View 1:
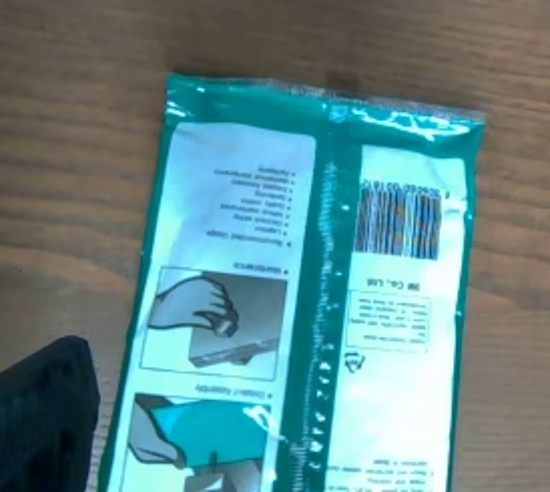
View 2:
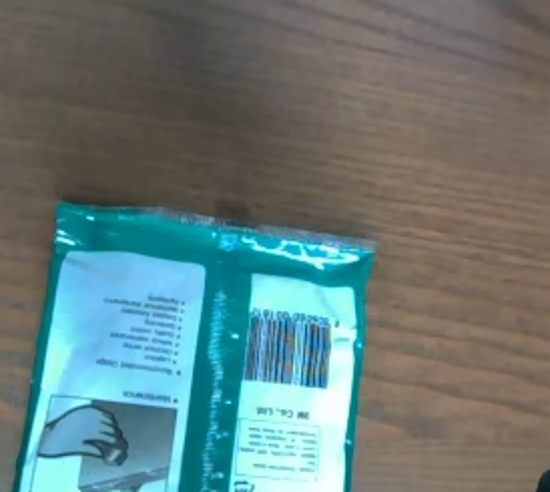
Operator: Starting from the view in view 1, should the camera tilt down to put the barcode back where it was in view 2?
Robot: No
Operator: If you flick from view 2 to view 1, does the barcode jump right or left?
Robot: Right
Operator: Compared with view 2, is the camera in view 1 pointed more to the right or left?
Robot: Left
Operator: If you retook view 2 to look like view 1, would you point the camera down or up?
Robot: Down
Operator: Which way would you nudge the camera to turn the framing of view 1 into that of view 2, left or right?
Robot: Right
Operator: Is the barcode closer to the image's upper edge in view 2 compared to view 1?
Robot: No
